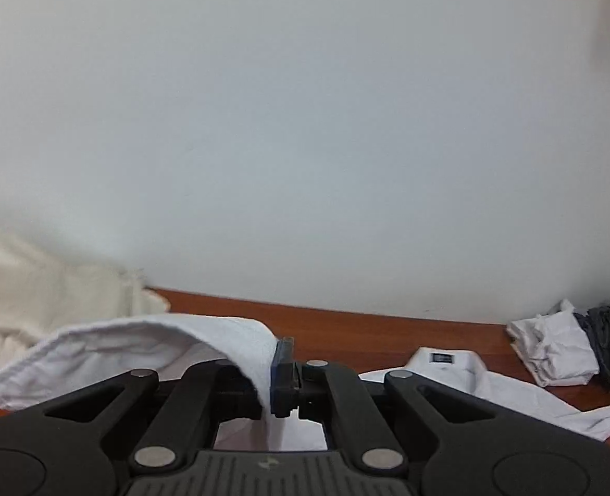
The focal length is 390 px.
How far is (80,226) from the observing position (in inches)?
22.18

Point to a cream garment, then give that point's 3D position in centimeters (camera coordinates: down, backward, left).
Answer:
[20, 296], at (6.9, -43.6, 40.0)

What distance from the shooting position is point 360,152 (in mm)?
586

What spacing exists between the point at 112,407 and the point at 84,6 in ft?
1.792

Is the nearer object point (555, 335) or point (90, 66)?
point (90, 66)

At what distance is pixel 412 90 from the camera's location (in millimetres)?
542

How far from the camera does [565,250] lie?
0.799 meters

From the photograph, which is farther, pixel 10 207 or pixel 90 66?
pixel 10 207

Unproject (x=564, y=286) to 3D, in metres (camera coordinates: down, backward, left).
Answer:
(0.102, -0.871, -0.704)

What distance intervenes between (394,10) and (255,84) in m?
0.230

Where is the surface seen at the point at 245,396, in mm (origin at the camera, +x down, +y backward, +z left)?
(40, -98, 16)

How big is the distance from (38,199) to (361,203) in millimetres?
538

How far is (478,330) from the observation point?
857mm

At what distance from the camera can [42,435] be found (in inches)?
2.15

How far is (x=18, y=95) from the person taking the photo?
16.82 inches

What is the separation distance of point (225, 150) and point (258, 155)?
49 mm

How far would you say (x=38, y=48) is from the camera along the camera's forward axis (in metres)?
0.401

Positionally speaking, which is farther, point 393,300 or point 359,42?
point 393,300
